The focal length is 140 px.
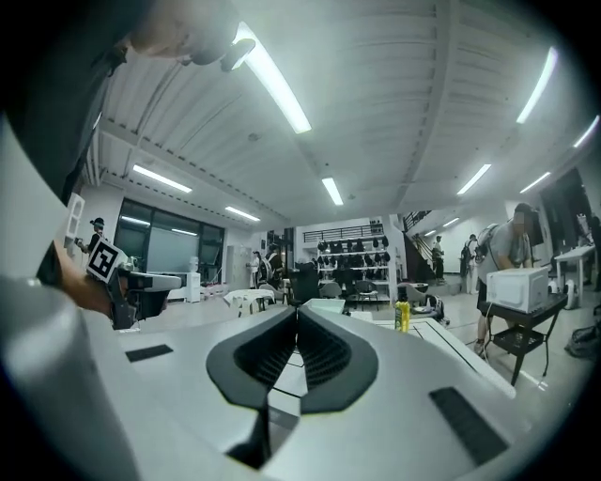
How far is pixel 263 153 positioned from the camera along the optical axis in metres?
2.052

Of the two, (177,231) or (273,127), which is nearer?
(273,127)

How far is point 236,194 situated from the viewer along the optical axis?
304.3cm

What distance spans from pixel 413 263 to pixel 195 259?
27.851 feet

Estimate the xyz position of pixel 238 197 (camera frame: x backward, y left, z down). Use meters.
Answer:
(-3.128, 1.436, -0.917)

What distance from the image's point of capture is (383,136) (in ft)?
5.347

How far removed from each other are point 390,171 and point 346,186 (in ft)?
3.166

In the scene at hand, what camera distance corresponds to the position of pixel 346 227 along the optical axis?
6.183 m

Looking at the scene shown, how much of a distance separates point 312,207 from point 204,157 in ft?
9.679

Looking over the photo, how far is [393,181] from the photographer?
2.675 m

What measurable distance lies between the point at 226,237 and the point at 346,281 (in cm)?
400.3

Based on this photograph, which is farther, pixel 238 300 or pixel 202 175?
pixel 202 175

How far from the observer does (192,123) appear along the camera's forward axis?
4.230 feet

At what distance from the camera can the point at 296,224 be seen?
5.000m

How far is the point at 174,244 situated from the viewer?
3443mm

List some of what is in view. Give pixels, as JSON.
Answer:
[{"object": "yellow bottle", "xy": [404, 316]}]

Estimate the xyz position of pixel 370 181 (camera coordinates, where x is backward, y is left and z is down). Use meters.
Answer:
(-2.772, -1.520, -1.187)

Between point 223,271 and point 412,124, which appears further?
point 223,271
